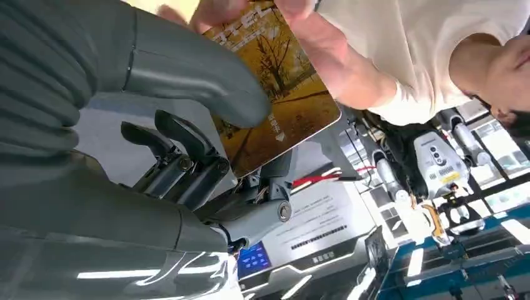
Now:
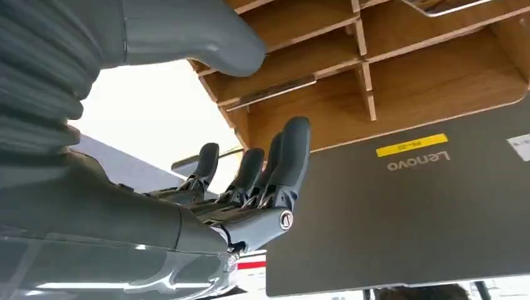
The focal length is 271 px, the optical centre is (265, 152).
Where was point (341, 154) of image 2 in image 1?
out of view
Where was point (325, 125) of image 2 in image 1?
out of view
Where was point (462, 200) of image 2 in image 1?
out of view
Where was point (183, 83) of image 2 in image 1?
out of view
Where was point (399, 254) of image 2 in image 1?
out of view
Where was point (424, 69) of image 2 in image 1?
out of view
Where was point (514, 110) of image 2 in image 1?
out of view
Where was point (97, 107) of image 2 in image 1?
out of view
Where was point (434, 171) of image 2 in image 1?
out of view
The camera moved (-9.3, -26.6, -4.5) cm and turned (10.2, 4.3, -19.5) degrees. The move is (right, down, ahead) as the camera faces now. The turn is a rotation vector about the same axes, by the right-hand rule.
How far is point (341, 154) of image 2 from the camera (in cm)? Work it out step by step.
Match in image 1: out of view, so can't triangulate
Depth ≈ 34.2 cm
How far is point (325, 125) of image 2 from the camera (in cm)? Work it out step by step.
Match in image 1: out of view, so can't triangulate
Depth ≈ 21.4 cm
